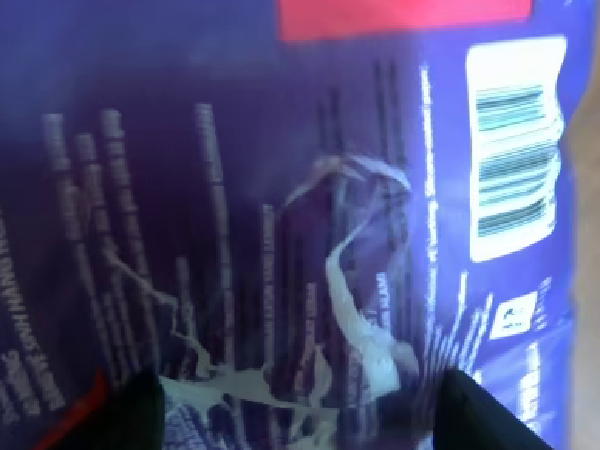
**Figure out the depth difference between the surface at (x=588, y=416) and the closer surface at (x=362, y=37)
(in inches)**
4.5

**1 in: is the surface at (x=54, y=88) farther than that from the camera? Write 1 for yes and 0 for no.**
1

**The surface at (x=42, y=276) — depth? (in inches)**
3.3

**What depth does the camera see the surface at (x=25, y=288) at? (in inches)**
3.3

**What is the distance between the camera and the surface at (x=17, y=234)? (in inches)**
3.1

